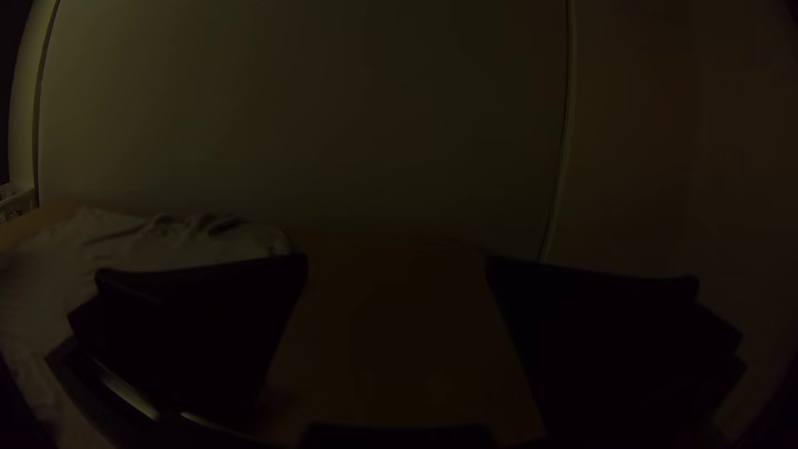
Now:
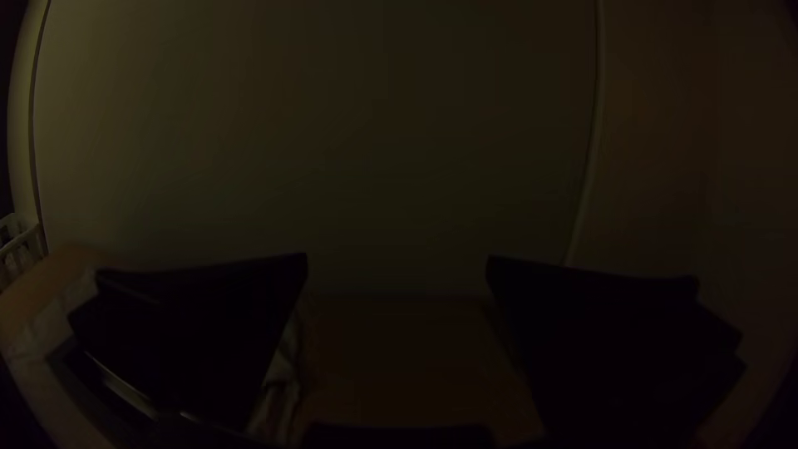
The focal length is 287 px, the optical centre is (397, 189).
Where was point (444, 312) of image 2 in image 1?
[436, 243]
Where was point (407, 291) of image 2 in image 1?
[399, 231]
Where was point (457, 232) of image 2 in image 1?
[446, 171]
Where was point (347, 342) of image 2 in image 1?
[340, 258]
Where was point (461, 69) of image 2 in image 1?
[447, 28]
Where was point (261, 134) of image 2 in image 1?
[271, 74]
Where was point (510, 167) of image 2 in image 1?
[493, 113]
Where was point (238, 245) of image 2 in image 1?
[238, 181]
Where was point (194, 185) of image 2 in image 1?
[203, 122]
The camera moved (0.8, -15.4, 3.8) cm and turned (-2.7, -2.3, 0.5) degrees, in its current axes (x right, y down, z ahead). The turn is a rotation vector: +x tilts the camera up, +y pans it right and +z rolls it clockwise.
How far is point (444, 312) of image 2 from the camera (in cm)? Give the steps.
Match in image 1: (436, 243)
Lens distortion: too large to triangulate
Depth ~ 50.0 cm
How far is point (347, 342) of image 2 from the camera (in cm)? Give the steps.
Match in image 1: (340, 258)
Lens distortion: too large to triangulate
Depth ~ 40.3 cm
